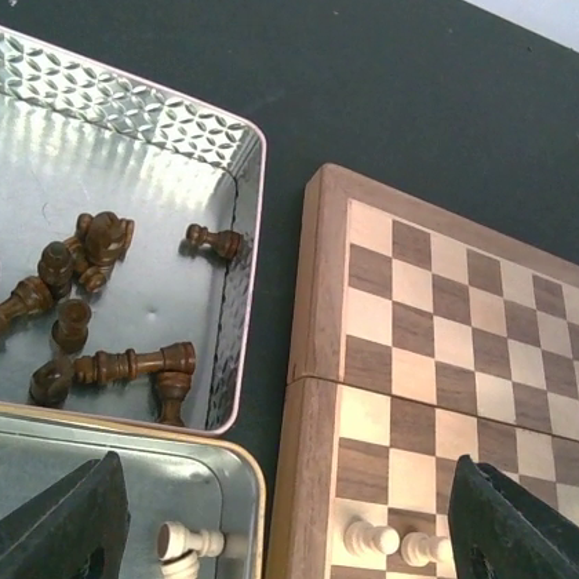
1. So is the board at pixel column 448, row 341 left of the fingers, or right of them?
right
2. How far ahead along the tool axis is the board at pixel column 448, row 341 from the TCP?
0.218 m
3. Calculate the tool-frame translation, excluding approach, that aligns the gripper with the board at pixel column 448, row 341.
right 0.095 m, down 0.092 m
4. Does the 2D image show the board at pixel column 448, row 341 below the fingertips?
no
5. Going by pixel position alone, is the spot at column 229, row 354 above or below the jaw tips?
above
